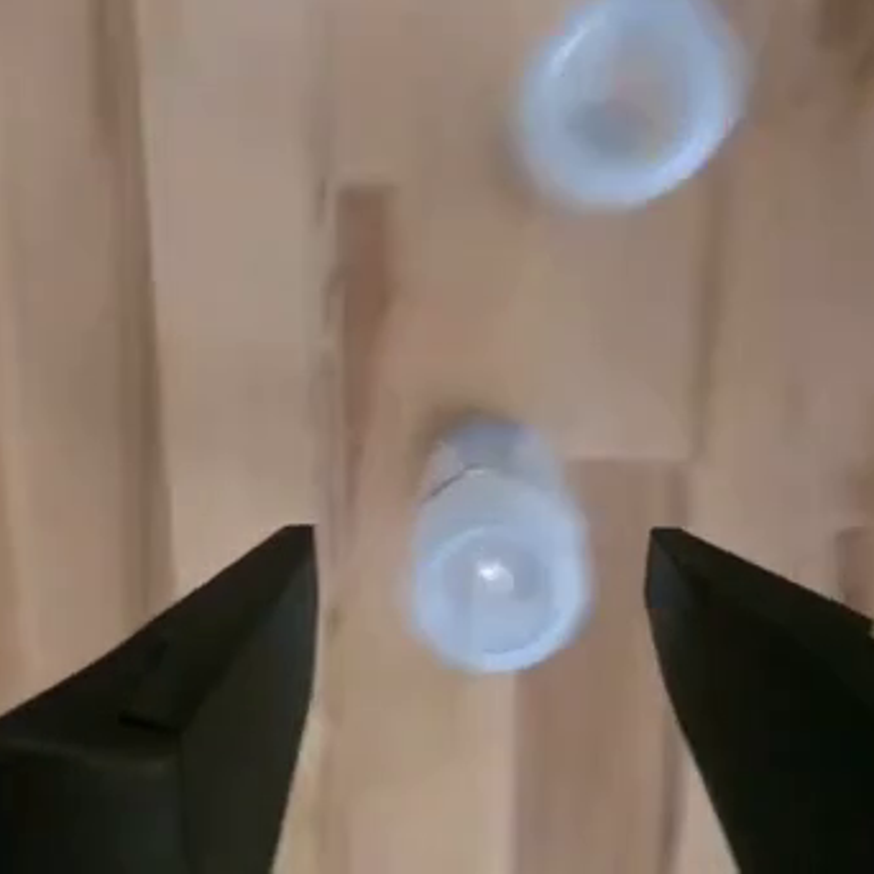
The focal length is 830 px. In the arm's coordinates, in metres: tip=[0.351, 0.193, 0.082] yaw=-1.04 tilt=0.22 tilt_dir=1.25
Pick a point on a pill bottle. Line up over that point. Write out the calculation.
Pill bottle: at (491, 568)
Going straight down, the gripper lands at: (513, 421)
Offset right in the image ≈ -0.001 m
Offset up in the image ≈ -0.016 m
Image right, in the arm's axes = (cos(yaw), sin(yaw)) = (cos(-1.04), sin(-1.04)) = (0.506, -0.862)
Image up, in the arm's axes = (-sin(yaw), cos(yaw)) = (0.862, 0.506)
Move = offset right × image right + offset up × image up = -0.001 × (0.506, -0.862) + (-0.016) × (0.862, 0.506) = (-0.014, -0.007) m
New position = tip + move = (0.351, 0.193) + (-0.014, -0.007) = (0.337, 0.186) m
Distance to move = √((-0.014)² + (-0.007)²) = 0.016 m
Lined up to begin with (within 0.02 m)? 0.016 < 0.02, so yes
